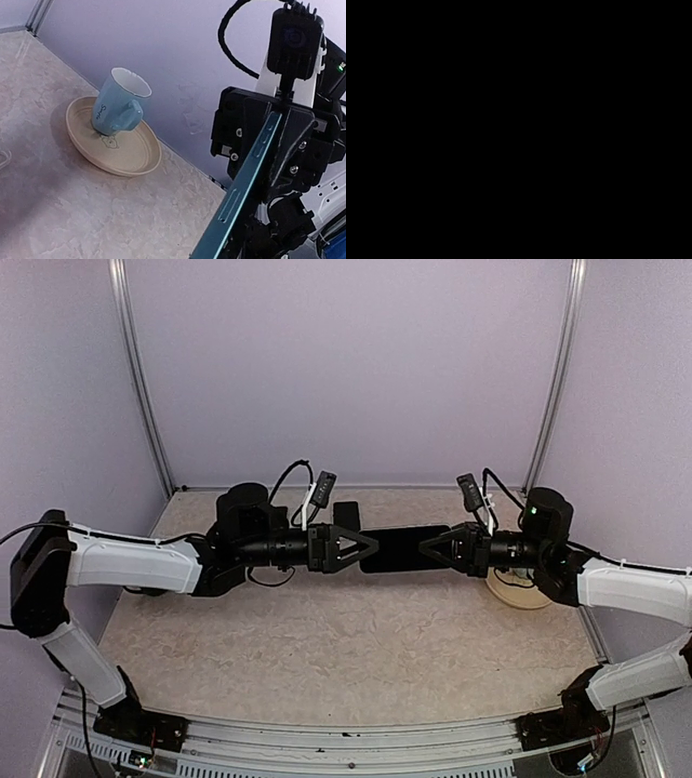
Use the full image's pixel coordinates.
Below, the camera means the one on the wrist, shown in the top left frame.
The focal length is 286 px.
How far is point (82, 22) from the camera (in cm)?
64.0
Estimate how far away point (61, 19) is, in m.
0.646
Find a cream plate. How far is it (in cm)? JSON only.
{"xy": [143, 157], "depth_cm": 54.5}
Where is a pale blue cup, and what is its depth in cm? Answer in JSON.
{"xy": [119, 106], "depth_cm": 46.3}
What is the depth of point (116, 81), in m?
0.447
